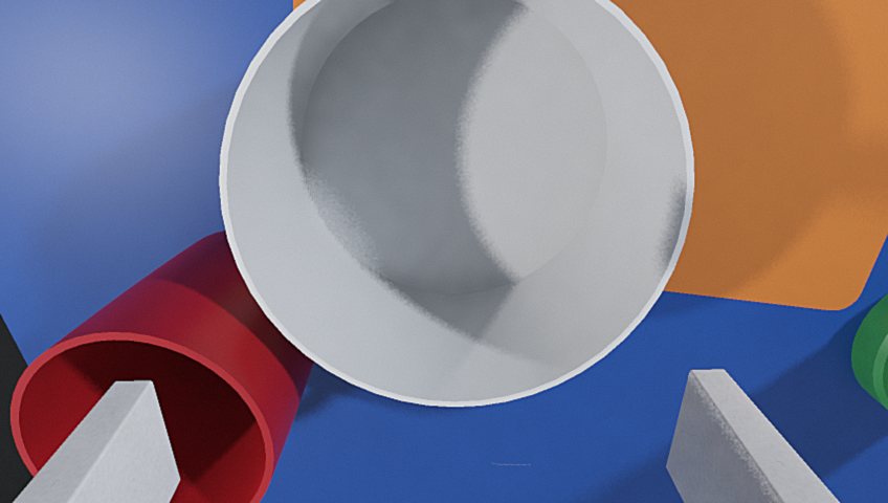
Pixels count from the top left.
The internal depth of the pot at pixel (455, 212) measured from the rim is 9.0 cm.
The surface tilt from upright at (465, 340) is 2°.
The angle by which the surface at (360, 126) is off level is 0°.
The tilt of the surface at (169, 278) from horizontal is 88°.
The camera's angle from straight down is 22°.
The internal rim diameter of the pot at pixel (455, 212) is 15.5 cm.
